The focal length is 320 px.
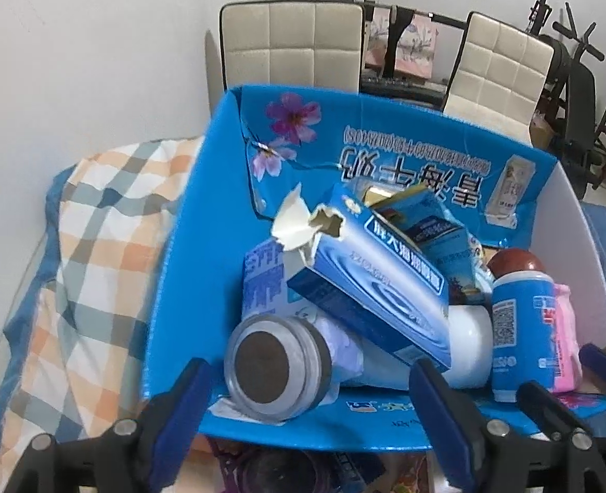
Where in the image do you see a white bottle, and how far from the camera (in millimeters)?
(468, 336), 180 millimeters

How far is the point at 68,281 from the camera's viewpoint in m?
0.285

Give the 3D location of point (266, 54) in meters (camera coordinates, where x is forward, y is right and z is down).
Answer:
(0.785, -0.104, -0.546)

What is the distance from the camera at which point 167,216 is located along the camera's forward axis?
32.7 centimetres

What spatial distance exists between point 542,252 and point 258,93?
0.321 m

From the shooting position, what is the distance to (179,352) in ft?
0.478

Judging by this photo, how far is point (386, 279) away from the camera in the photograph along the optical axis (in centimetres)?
15.8

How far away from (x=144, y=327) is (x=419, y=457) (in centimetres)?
25.9

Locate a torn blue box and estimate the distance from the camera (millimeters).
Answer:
(375,279), 154 millimeters

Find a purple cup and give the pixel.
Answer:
(281,484)

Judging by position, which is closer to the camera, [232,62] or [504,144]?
[504,144]

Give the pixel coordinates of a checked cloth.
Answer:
(99, 253)

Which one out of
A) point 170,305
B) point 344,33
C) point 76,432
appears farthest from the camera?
point 344,33

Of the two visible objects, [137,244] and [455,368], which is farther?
[137,244]

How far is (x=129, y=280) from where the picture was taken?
0.938ft

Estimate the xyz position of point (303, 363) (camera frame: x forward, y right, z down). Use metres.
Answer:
(0.133, 0.000, 0.051)

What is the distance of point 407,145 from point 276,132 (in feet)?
0.385

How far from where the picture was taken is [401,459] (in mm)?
201

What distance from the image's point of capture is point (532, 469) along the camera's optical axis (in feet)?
0.154

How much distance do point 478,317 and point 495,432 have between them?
14.5 centimetres

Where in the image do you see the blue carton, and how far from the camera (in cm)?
[182,253], 16.2 cm

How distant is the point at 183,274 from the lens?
6.33 inches

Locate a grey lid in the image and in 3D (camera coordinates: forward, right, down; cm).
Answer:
[276, 370], at (13.6, -1.2, 5.6)
